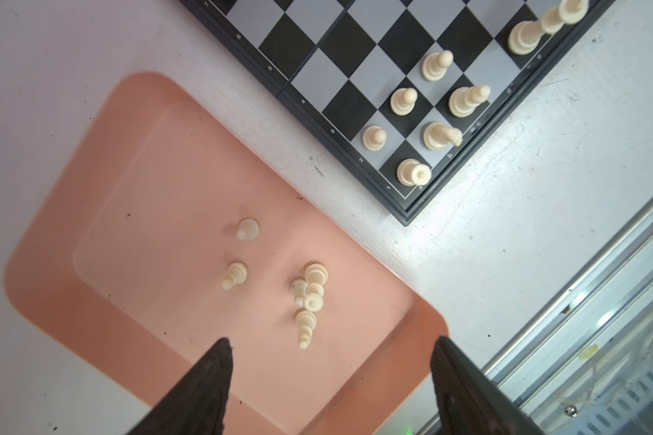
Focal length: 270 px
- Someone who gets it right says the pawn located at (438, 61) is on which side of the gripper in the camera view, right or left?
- right
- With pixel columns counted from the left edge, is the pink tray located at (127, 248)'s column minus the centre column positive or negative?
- negative
